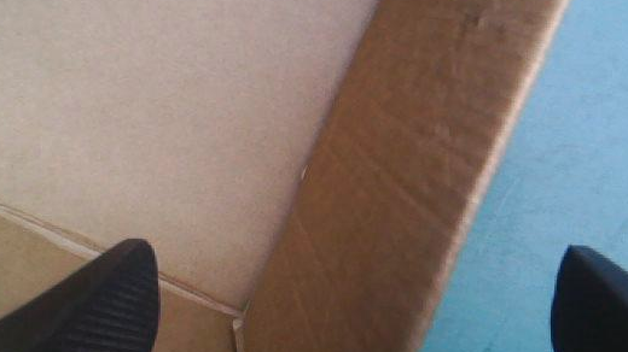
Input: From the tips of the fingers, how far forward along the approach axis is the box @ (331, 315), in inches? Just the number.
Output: 0.8
